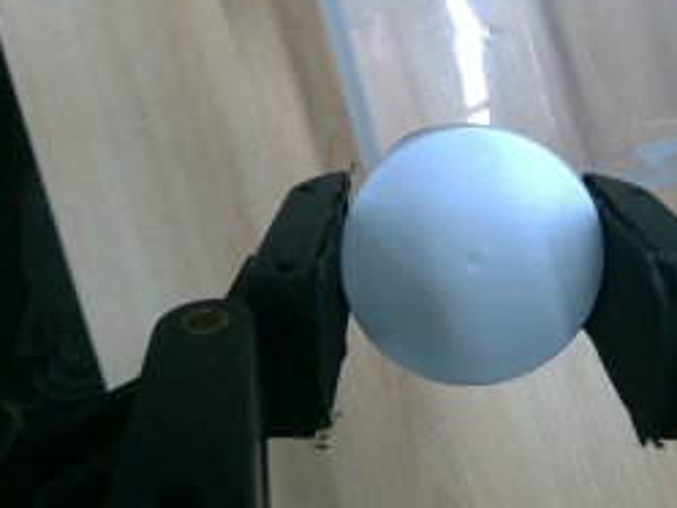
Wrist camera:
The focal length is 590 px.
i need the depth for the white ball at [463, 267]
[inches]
3.4 inches
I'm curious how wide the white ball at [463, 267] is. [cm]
3.9 centimetres
